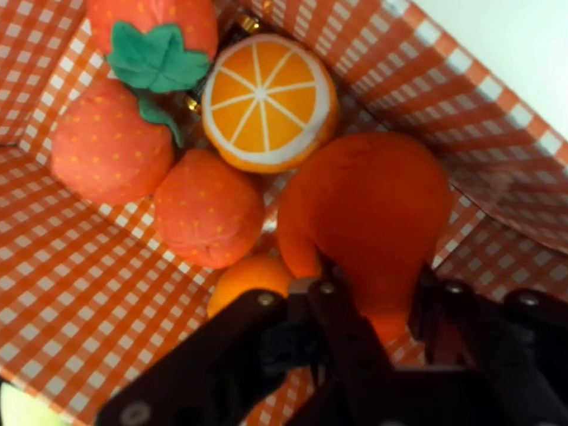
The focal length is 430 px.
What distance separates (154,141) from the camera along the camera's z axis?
0.573ft

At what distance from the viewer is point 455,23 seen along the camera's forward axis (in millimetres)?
194

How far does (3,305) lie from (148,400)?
4.69 inches

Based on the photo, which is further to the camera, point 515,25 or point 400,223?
point 515,25

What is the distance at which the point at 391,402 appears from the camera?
0.076 m

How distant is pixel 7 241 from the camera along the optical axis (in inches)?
7.53

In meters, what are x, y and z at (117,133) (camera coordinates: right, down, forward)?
(-0.064, -0.031, 0.168)

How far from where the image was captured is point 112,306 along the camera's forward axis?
0.199m

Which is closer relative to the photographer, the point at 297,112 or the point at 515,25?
the point at 297,112

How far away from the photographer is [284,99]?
0.166m

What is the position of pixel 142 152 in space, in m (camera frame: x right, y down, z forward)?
(-0.056, -0.024, 0.173)

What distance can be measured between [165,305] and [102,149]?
87mm

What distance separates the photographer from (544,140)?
105mm

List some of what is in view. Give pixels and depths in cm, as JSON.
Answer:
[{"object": "red plushy", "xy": [370, 195], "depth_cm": 13.7}, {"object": "orange slice", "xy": [264, 100], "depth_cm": 16.7}]

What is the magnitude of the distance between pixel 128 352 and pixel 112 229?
7.3cm

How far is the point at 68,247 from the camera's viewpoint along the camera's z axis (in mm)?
209

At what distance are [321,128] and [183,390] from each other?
0.113 meters

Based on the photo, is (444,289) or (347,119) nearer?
(444,289)
